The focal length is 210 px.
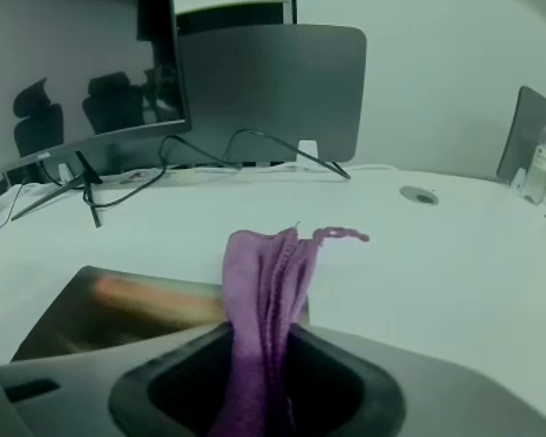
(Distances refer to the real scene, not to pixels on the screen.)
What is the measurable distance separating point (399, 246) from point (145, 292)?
256 millimetres

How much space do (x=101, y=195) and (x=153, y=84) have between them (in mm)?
262

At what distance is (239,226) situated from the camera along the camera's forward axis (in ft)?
0.800

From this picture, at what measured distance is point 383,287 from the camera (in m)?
0.164

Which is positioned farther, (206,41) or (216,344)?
(206,41)

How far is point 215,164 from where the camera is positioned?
400 mm

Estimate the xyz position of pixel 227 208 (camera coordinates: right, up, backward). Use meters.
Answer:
(-0.062, 0.014, -0.281)

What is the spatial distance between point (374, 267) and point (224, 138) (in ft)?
1.059

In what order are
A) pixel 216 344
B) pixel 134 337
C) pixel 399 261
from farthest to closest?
1. pixel 399 261
2. pixel 134 337
3. pixel 216 344

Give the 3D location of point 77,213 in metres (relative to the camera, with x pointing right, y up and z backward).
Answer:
(-0.339, 0.008, -0.279)

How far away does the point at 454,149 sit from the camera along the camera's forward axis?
22.53 inches

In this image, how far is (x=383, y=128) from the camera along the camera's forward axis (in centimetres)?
56.5

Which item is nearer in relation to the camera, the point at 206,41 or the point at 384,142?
the point at 206,41

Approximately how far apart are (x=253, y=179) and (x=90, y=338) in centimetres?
31.4

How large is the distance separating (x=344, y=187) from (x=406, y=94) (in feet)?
1.460

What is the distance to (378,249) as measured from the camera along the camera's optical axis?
0.205m

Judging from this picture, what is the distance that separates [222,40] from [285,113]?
0.159 metres

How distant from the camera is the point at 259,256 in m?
0.119

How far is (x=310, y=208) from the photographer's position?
277 millimetres

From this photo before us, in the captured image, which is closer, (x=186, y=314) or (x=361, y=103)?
(x=186, y=314)

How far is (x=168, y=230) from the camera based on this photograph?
23.9 cm

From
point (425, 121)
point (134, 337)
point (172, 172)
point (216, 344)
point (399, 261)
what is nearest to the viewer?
point (216, 344)

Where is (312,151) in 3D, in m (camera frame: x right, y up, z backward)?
(0.073, 0.121, -0.366)
